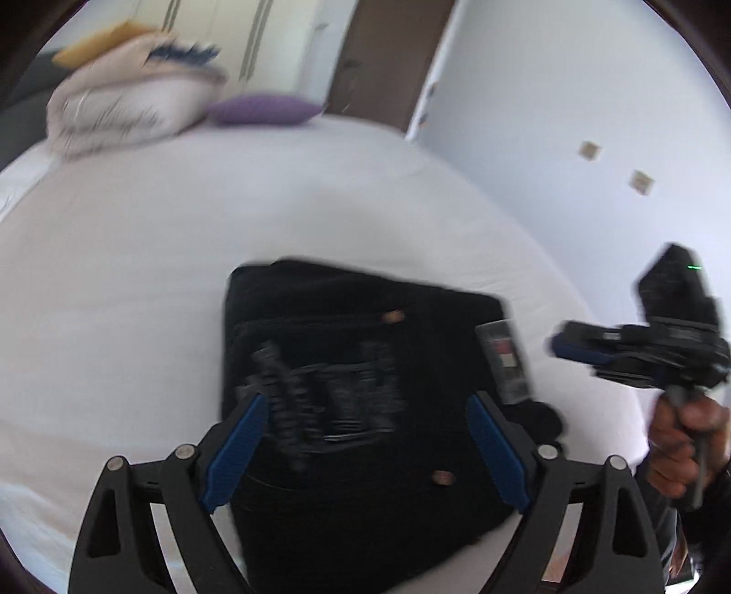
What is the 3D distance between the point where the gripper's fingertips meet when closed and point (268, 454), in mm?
71

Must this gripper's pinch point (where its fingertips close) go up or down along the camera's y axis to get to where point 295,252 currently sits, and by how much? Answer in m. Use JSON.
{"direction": "up", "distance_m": 0.104}

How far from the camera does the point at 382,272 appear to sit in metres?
0.316

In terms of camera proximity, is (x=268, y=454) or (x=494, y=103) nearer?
(x=268, y=454)

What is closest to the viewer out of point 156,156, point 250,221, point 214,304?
point 214,304

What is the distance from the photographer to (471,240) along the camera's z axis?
41.8cm

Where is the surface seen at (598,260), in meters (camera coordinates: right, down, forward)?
(1.066, -0.249, 0.943)

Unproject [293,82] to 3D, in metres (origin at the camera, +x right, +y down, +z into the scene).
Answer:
(-0.524, -1.703, 1.503)

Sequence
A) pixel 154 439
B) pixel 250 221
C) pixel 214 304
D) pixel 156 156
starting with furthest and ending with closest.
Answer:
pixel 156 156
pixel 250 221
pixel 214 304
pixel 154 439

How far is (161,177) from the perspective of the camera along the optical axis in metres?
0.393

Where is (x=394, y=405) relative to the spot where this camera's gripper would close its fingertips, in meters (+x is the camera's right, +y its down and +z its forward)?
(0.020, 0.024, 0.045)

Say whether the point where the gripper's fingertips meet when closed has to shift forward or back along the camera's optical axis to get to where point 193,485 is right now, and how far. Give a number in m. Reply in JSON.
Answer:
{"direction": "back", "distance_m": 0.076}

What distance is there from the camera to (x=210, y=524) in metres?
0.044

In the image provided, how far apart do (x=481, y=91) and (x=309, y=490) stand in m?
2.390

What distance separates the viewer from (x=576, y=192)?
39.22 inches

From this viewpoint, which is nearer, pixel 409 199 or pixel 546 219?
pixel 409 199

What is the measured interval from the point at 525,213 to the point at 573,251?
403mm

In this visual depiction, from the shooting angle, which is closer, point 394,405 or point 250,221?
point 394,405

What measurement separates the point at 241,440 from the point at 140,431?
0.426 ft

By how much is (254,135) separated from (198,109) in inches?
12.87

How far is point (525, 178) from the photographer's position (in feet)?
4.300

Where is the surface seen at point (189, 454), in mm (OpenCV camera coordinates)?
(-52, 41, 64)

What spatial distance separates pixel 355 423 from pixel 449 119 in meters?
2.535

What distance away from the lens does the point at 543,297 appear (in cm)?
35.8

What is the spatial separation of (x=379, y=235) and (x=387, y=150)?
57.0 cm

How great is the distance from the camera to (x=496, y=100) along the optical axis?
1.361 meters

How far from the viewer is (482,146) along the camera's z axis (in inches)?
63.08
